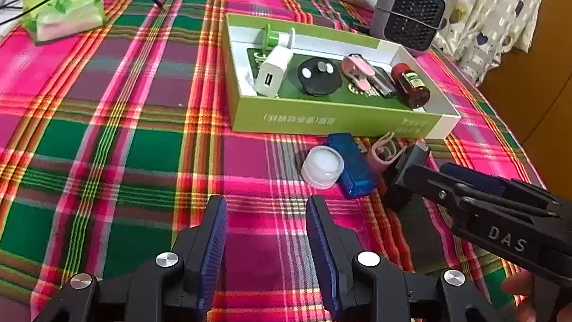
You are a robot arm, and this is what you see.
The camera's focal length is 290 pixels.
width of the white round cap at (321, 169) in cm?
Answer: 2.6
